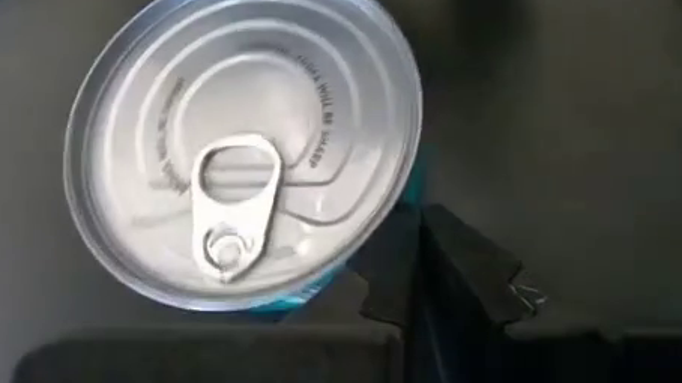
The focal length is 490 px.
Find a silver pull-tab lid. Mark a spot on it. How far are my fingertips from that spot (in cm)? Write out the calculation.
Where the fingertips would meet: pixel (419, 223), depth ≈ 11.0 cm
Silver pull-tab lid: pixel (230, 224), depth ≈ 10.9 cm
Forward = object depth - fingertip depth = 10.9 - 11.0 = -0.1 cm
Right of the fingertips ≈ -4.2 cm
Down from the fingertips ≈ 0.0 cm
Straight-line distance = √(forward² + right² + down²) = √((-0.1)² + (-4.2)² + 0.0²) = 4.2 cm
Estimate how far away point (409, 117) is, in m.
0.11
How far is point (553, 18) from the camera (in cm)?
14.8
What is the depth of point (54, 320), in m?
0.13
